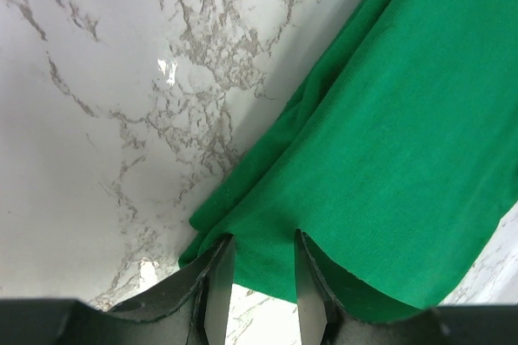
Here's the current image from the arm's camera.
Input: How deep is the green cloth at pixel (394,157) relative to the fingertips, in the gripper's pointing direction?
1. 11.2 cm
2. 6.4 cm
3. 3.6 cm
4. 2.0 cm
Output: 3. 3.6 cm
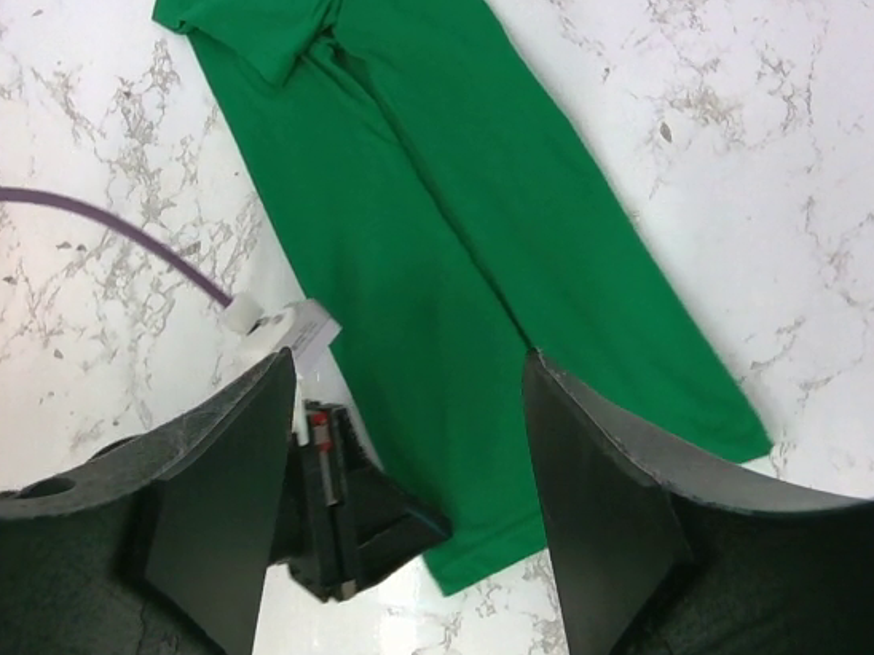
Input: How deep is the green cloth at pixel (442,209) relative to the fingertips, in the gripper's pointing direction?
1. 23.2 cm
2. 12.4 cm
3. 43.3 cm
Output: 1. 23.2 cm
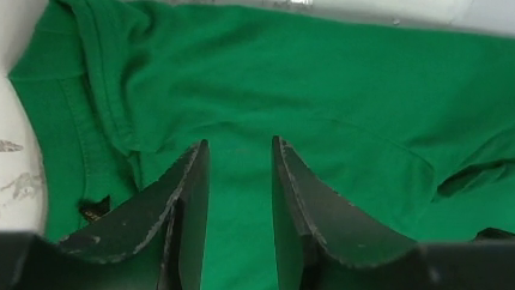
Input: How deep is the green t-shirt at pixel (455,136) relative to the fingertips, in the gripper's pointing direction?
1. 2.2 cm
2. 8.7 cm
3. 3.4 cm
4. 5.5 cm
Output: 2. 8.7 cm
